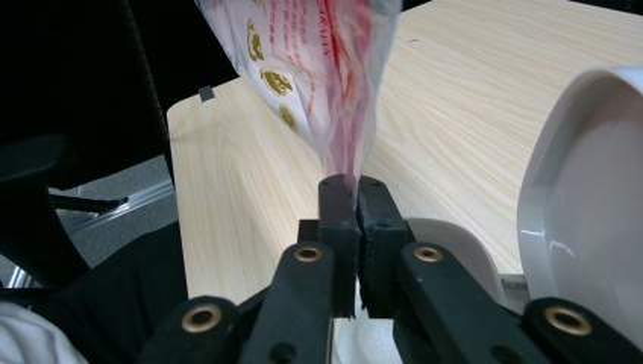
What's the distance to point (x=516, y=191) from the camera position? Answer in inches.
10.5
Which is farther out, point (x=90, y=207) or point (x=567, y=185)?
point (x=90, y=207)
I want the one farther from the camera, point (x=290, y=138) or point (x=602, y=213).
point (x=290, y=138)
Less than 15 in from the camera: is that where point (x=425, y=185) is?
yes
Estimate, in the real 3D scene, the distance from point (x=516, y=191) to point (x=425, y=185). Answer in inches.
2.8
